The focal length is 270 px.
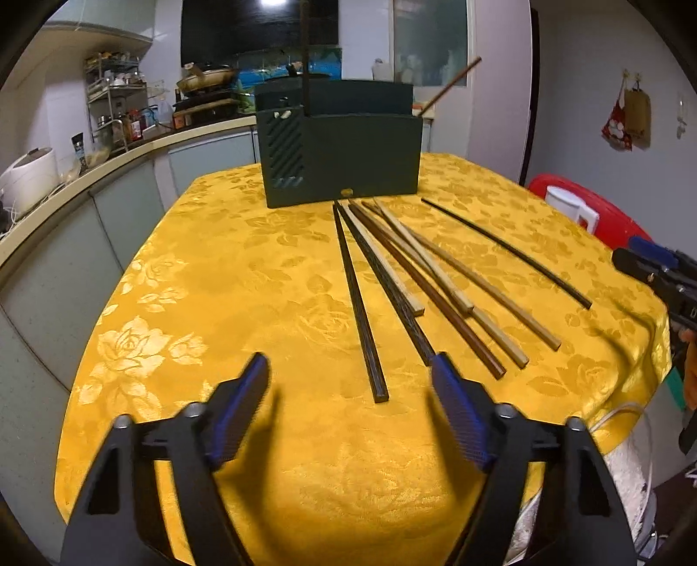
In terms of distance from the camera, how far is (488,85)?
25.56 inches

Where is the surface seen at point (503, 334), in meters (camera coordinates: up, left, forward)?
(-0.030, -0.102, 0.153)

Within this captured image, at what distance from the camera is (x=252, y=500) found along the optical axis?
3.42 inches

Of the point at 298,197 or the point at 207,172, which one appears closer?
the point at 298,197

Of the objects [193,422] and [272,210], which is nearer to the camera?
[193,422]

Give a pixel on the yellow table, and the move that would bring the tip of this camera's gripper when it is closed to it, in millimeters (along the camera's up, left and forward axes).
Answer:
[217,278], offset (44, 112, 81)

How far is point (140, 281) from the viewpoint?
0.699ft

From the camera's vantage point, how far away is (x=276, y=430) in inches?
4.59

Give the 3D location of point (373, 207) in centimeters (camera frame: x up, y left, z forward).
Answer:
(9.8, -3.1, 31.0)

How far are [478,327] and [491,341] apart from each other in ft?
0.046

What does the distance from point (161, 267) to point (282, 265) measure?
138mm

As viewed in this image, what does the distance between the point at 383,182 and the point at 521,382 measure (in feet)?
0.962

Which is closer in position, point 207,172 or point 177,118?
point 207,172

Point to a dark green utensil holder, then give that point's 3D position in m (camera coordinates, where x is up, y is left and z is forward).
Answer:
(340, 157), at (0.162, 0.009, 0.303)

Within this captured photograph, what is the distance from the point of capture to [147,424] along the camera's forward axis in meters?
0.062

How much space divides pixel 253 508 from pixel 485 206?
0.410 metres

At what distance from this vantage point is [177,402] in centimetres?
12.3

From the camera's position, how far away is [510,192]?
0.404 metres

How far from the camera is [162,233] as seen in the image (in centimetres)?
29.3
